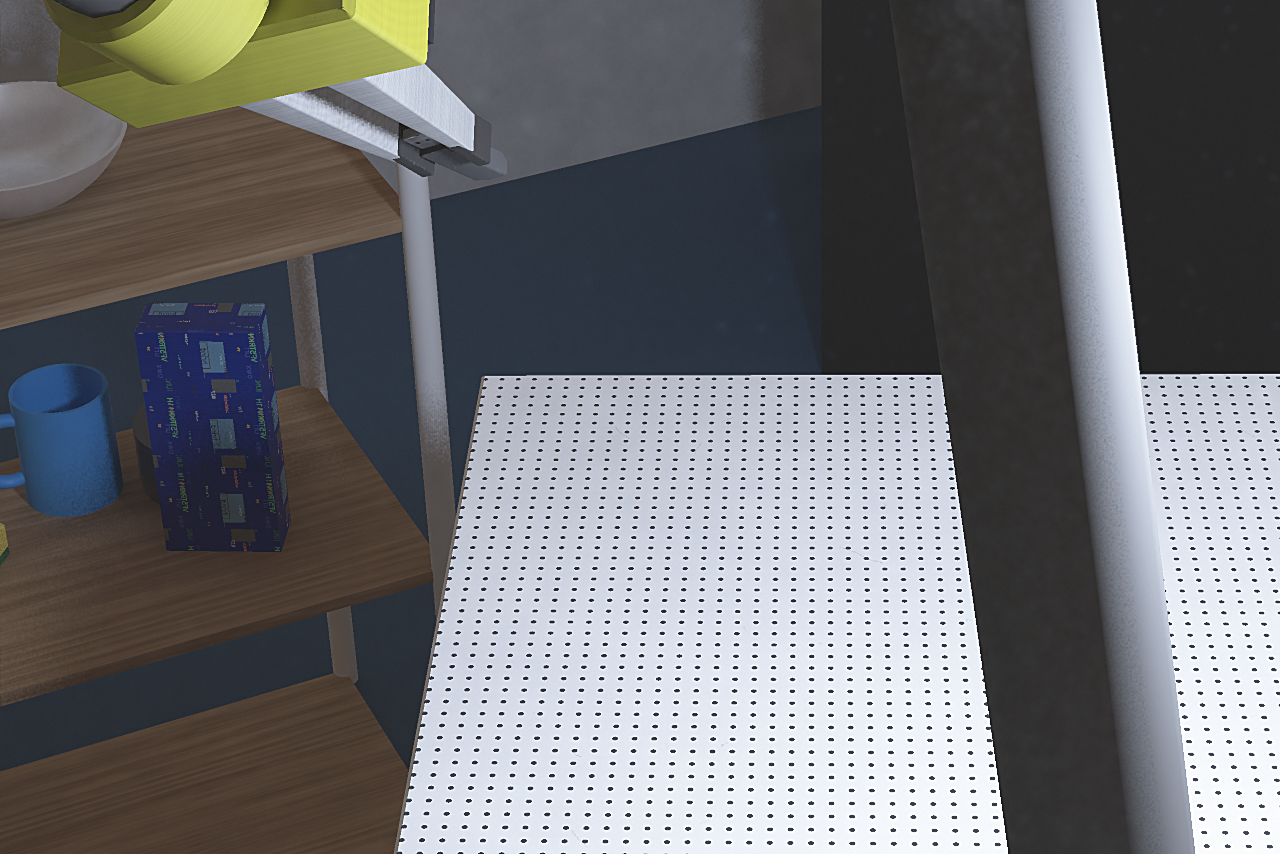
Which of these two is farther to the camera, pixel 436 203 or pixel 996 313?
pixel 436 203

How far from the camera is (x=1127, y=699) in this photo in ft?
2.82

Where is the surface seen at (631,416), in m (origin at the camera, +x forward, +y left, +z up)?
(1.526, 0.004, 0.005)

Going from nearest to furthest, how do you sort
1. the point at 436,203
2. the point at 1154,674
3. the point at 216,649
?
1. the point at 1154,674
2. the point at 216,649
3. the point at 436,203

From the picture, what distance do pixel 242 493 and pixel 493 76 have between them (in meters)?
1.12

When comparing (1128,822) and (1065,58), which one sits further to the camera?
(1128,822)

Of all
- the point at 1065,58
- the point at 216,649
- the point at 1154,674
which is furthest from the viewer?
the point at 216,649

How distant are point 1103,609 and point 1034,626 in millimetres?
21

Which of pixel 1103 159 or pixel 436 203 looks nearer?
pixel 1103 159

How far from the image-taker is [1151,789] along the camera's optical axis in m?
0.87

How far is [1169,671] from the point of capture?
34.34 inches

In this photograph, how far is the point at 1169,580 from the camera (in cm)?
138.7

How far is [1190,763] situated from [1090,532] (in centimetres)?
46.1

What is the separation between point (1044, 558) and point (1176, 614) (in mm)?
540

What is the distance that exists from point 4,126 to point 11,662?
362 millimetres

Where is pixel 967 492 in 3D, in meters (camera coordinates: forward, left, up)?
(0.855, -0.095, -0.019)

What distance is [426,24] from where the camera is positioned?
106.5cm

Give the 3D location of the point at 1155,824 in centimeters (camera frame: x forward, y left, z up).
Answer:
(87.5, -15.4, -11.9)

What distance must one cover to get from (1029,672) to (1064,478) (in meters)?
0.06

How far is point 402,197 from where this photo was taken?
1.88 m

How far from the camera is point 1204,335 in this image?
274.4 cm

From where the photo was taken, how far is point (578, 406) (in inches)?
60.48

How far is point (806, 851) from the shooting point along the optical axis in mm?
1233
